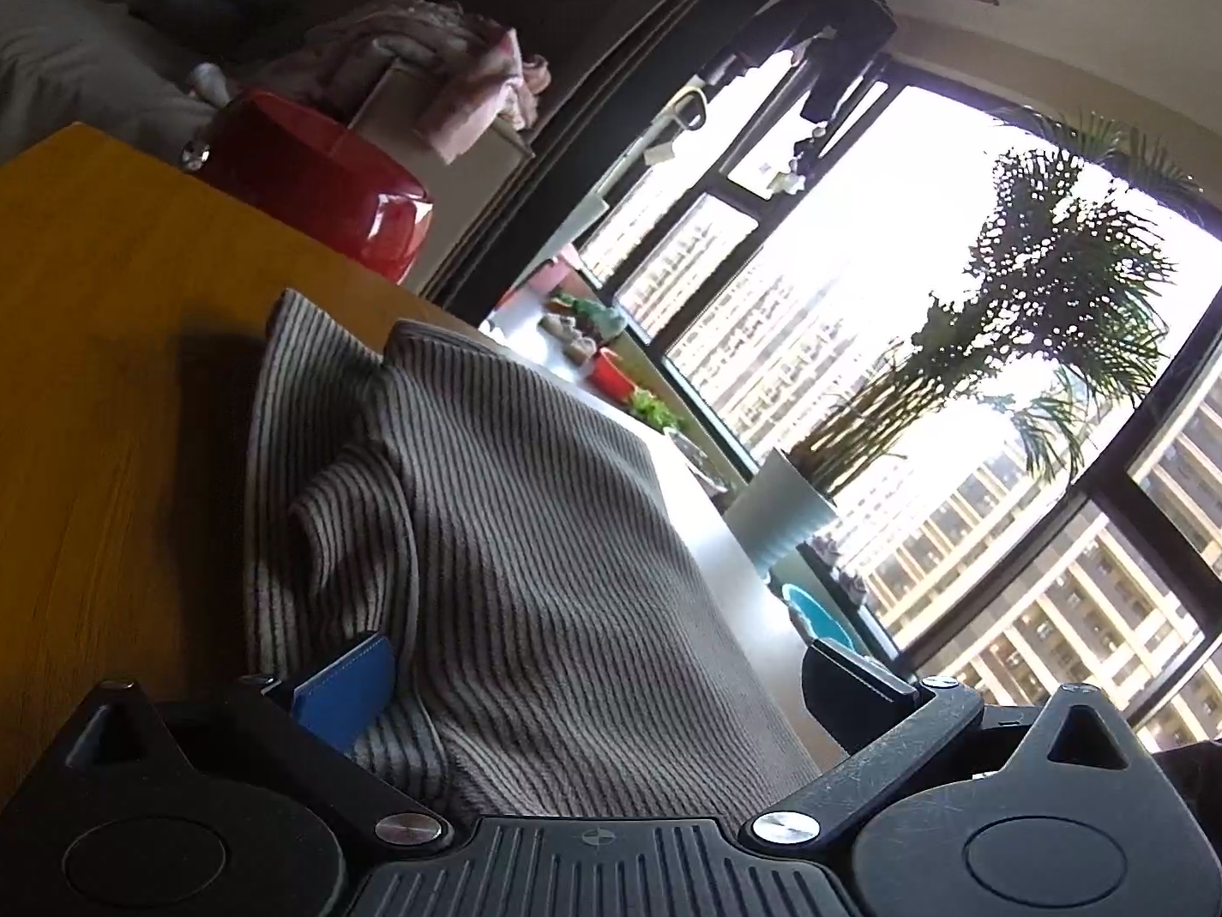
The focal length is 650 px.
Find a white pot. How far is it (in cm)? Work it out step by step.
Location: (776, 511)
Edges: (750, 482), (799, 543)
Size in pixels = sqrt((799 - 750)^2 + (543 - 482)^2) = 78 px
Real size ≈ 25.4 cm
Depth = focal length * real size / size in pixels = 650 * 25.4 / 78 = 211.7 cm
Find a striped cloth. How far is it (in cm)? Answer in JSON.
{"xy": [433, 496], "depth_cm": 18.0}
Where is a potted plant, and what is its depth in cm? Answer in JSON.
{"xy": [1067, 271], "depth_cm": 160.0}
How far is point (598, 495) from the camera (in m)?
0.244
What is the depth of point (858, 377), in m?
2.429
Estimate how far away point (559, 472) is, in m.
0.239
